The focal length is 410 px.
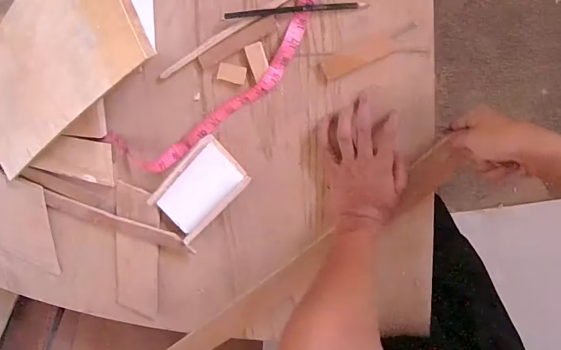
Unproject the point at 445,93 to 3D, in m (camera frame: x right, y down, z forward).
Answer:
(0.473, -0.233, 1.103)

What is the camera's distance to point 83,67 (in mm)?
372

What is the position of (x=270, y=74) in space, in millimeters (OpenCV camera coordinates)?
(-14, -116, 473)

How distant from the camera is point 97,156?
550 millimetres

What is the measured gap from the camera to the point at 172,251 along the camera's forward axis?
22.97 inches

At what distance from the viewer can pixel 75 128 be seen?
0.52 meters

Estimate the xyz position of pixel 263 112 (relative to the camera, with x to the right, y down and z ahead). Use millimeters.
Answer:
(-21, -76, 502)

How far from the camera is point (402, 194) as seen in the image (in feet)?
1.56

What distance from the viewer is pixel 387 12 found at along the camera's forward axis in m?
0.43

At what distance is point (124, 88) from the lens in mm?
520

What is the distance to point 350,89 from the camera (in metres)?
0.47

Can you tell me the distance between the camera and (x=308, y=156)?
0.51 m
